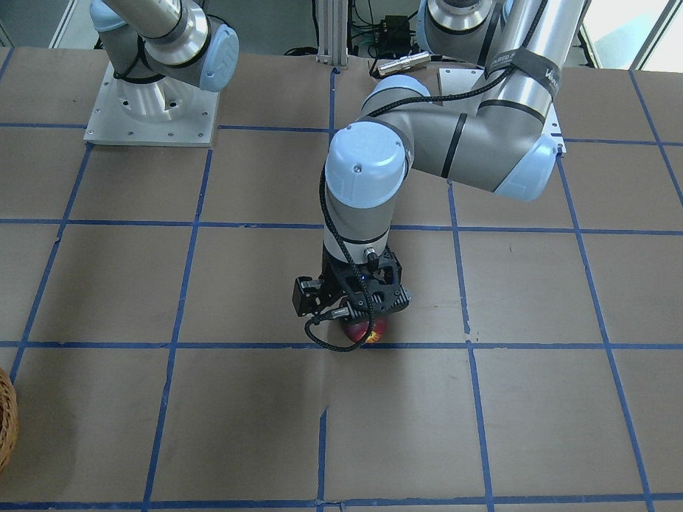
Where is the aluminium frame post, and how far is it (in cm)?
(333, 15), 108.9 cm
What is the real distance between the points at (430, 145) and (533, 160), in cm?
11.1
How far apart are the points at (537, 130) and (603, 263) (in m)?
0.48
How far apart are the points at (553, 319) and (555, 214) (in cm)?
23.0
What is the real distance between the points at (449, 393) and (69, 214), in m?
0.76
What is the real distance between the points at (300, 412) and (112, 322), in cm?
35.6
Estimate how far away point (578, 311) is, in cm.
90.5
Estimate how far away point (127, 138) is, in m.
1.04
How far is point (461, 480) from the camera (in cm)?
75.9
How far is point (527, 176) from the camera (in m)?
0.55
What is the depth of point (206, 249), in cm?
93.8
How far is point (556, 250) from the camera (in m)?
0.97
